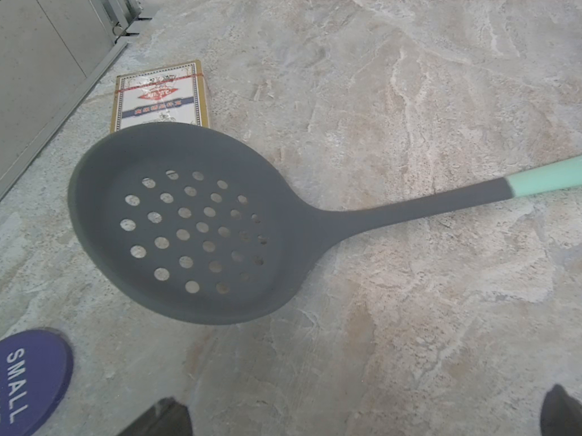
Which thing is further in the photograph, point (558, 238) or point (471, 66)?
point (471, 66)

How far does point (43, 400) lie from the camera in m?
0.18

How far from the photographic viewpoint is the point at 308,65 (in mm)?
300

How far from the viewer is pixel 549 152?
20.5 centimetres

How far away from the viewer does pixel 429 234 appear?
0.19 metres

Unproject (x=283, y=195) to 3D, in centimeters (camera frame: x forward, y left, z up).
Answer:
(21.4, 0.3, 1.2)

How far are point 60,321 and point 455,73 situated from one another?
10.96 inches

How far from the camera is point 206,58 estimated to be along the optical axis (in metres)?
0.33

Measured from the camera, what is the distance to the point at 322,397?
159 mm

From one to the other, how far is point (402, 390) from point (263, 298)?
0.235ft

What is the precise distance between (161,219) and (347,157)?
0.361ft

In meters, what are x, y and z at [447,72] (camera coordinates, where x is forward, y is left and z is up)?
(0.266, -0.119, 0.104)

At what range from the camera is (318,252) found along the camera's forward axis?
0.652 ft

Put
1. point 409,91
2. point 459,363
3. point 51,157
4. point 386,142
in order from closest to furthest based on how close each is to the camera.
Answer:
point 459,363, point 386,142, point 409,91, point 51,157

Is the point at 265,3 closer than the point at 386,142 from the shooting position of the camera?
No

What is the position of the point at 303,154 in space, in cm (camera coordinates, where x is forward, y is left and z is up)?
(24.3, -1.0, 3.8)

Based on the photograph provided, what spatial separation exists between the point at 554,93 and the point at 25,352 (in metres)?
0.33

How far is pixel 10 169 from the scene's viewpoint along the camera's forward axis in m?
0.35

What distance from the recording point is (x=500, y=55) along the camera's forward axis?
0.27m

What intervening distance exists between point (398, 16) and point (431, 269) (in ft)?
0.81

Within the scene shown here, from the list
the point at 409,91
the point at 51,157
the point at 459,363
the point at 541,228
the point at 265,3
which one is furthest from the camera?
the point at 265,3

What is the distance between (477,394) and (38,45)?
42.7cm

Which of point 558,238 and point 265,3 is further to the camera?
point 265,3
